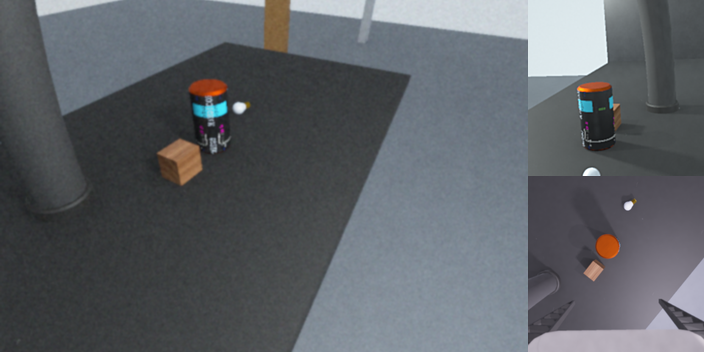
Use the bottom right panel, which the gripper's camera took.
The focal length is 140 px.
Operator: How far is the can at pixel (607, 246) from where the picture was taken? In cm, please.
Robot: roughly 39 cm
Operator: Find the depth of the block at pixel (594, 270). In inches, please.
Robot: roughly 19 in
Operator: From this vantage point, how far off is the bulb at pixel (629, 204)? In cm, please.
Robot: roughly 46 cm
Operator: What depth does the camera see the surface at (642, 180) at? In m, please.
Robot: roughly 0.47 m
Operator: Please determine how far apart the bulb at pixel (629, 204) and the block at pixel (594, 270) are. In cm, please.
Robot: roughly 24 cm
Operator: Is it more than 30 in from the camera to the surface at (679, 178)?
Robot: no
